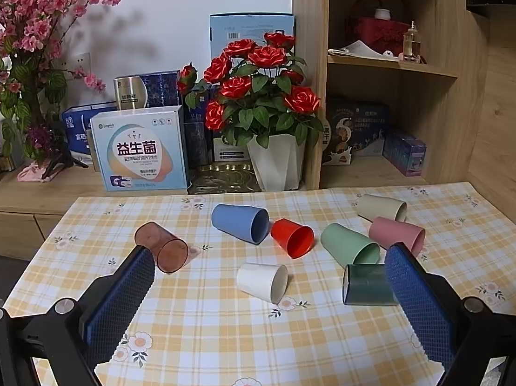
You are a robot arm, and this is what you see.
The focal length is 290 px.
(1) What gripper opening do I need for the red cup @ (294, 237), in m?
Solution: Just about 0.085 m.
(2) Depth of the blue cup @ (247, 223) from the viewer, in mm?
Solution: Roughly 531 mm.
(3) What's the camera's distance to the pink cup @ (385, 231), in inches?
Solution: 20.2 in from the camera.
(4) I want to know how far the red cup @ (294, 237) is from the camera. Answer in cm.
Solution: 54.4 cm, roughly.
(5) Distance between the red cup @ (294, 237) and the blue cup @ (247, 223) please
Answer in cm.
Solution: About 9.6 cm.
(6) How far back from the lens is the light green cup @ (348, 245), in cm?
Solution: About 46.6 cm from the camera.
